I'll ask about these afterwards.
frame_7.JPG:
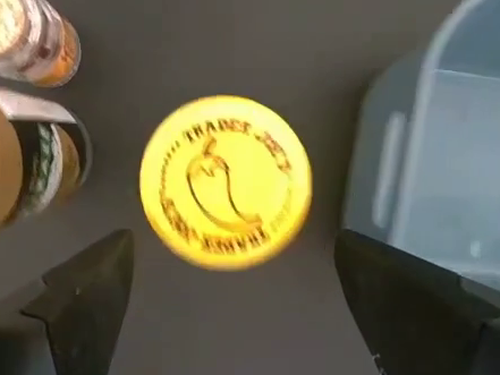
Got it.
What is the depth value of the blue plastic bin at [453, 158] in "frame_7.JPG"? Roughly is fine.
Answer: approximately 21 cm
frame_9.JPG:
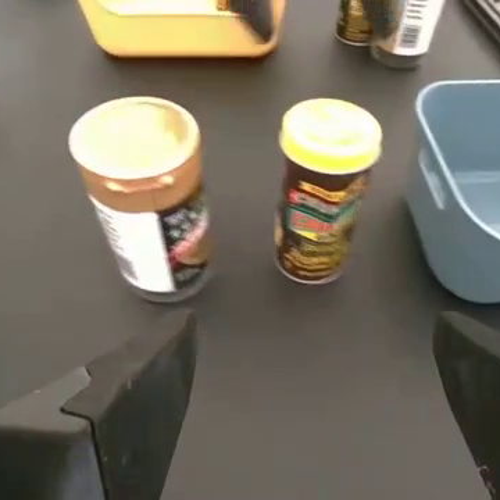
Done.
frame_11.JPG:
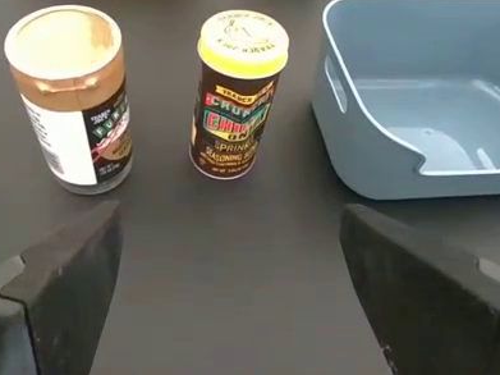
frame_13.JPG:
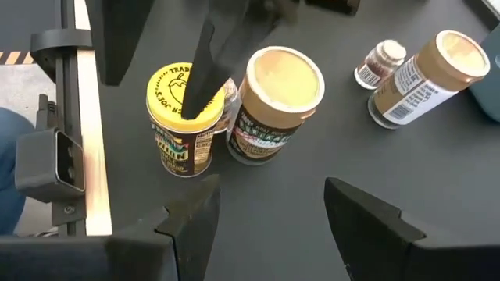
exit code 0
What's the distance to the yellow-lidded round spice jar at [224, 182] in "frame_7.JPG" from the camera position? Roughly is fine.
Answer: approximately 10 cm
